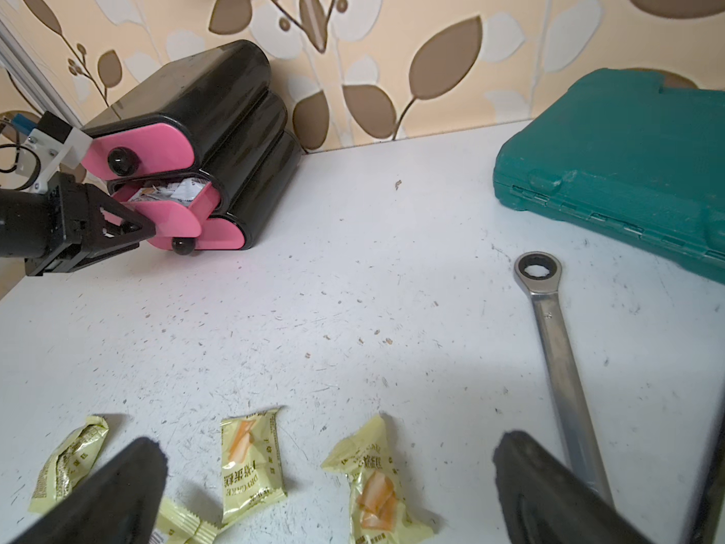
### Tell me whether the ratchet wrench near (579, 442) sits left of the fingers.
Nope.

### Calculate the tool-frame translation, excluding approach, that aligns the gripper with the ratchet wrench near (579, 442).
The gripper should go 163 mm right and 107 mm down.

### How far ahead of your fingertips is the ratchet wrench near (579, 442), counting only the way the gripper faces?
Looks like 88 mm.

